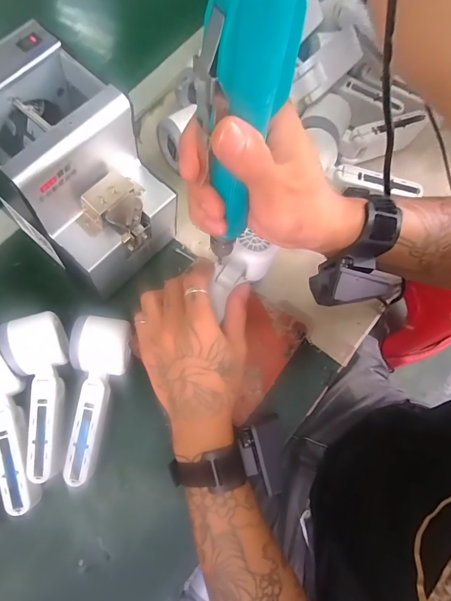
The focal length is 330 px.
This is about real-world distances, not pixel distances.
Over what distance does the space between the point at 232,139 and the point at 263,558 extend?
0.988ft

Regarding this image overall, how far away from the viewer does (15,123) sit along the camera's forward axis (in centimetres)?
32.6

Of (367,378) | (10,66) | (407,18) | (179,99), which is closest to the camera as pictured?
(10,66)

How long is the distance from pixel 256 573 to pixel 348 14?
2.029ft

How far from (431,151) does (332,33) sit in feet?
0.641

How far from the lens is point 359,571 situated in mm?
321

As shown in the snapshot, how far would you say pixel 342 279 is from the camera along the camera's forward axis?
0.973 feet

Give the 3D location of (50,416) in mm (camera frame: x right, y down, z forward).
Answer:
(-170, 113, 289)

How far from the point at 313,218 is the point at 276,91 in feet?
0.285

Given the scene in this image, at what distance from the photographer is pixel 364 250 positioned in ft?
1.004

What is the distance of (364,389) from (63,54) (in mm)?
543

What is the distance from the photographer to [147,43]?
0.928 metres

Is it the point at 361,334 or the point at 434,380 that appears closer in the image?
the point at 361,334

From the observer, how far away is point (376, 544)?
0.347 metres

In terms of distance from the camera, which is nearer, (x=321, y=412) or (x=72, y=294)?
(x=72, y=294)

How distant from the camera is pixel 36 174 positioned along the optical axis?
272 mm

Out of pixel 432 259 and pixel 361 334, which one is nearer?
pixel 432 259

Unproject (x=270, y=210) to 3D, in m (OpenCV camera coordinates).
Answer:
(0.027, -0.055, 0.241)

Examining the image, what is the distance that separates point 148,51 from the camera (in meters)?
0.939

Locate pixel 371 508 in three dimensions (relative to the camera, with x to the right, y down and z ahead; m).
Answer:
(0.173, 0.253, 0.383)

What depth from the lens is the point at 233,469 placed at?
268 mm

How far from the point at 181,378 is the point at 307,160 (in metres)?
0.184

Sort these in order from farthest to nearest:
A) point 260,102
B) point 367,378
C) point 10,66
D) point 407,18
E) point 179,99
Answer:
point 367,378 → point 179,99 → point 407,18 → point 10,66 → point 260,102
